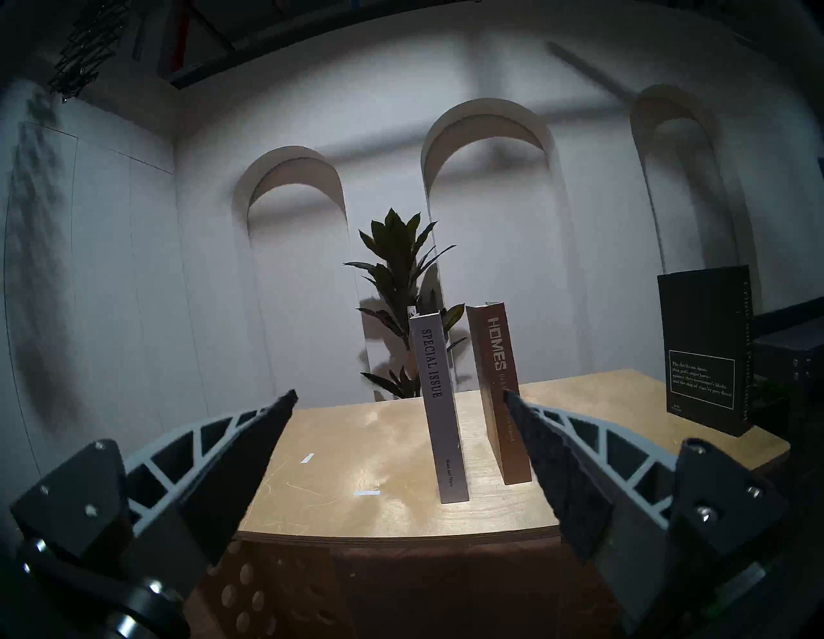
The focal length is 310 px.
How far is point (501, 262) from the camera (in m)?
1.93
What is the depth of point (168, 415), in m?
1.74
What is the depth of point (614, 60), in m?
1.57
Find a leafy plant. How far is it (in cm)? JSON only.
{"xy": [396, 240], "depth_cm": 152.4}
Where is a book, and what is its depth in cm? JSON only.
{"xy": [425, 327], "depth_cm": 41.9}
